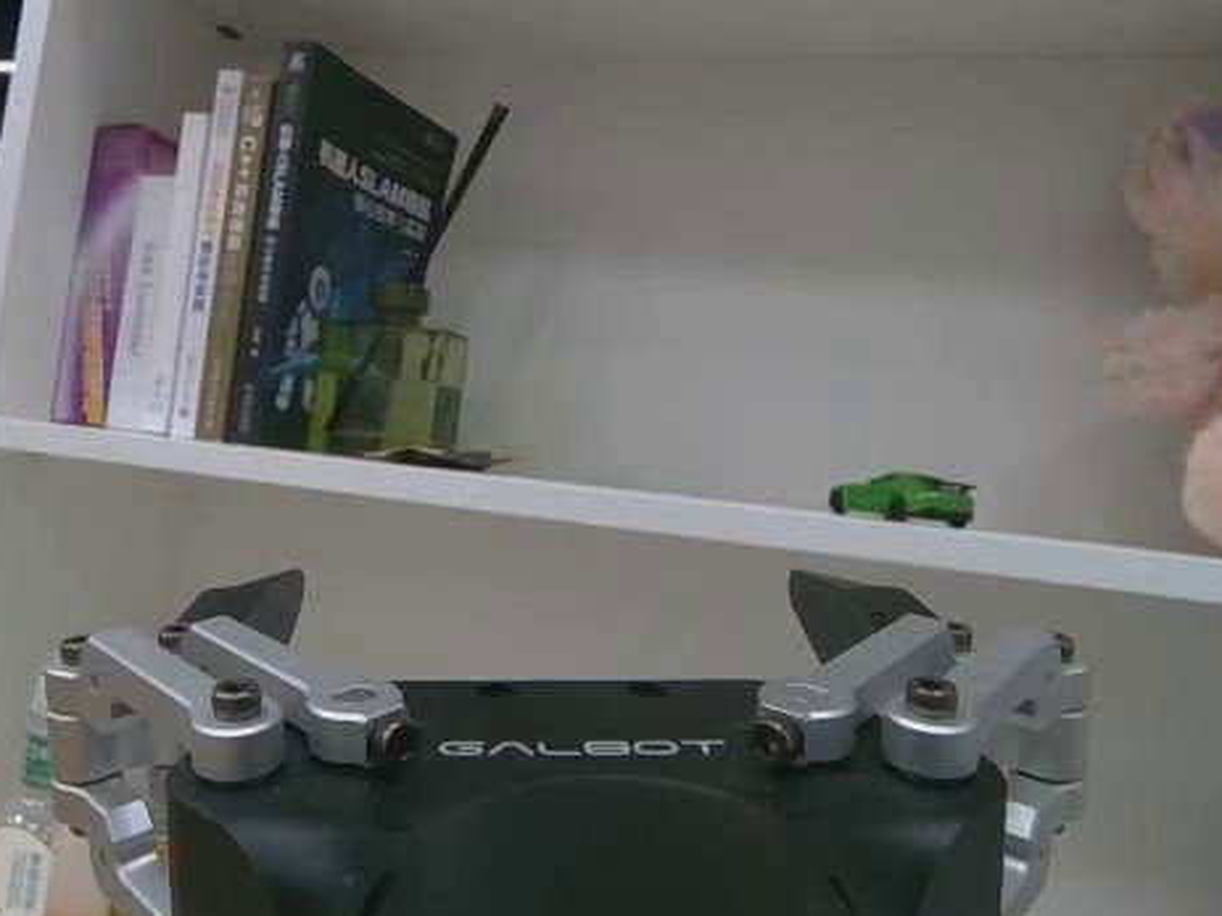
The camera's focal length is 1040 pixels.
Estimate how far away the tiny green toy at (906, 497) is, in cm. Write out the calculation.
Physical size ≈ 7.2 cm
Edges: (833, 491), (972, 503)
Size in the image = √((972 - 833)² + (503 - 491)²) = 140 px
Distance from the camera = focal length × physical size / size in the image = 1040 × 7.2 / 140 = 53.5 cm
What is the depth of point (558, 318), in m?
0.783
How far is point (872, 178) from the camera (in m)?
0.731
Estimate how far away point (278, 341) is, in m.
0.647
